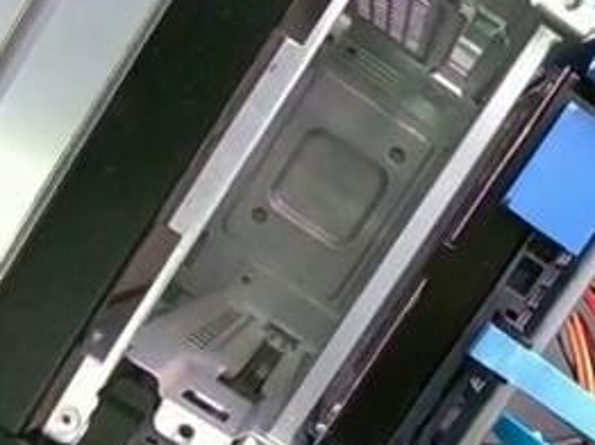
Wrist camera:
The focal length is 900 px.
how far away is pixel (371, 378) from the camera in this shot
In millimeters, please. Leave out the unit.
197
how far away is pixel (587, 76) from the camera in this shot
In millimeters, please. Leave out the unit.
189
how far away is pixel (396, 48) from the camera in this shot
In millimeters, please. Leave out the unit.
330
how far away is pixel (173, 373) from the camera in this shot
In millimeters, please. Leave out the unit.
208
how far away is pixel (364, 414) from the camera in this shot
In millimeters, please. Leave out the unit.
197
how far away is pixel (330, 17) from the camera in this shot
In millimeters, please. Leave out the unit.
183
